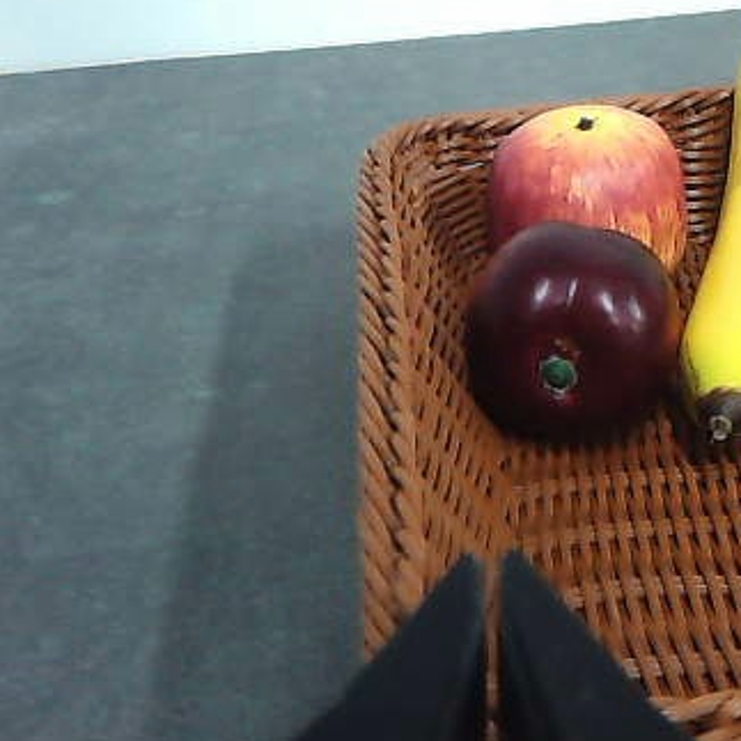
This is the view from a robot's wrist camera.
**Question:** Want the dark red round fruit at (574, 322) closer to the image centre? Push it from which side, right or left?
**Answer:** Right

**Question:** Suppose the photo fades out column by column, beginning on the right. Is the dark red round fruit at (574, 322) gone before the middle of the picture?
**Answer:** Yes

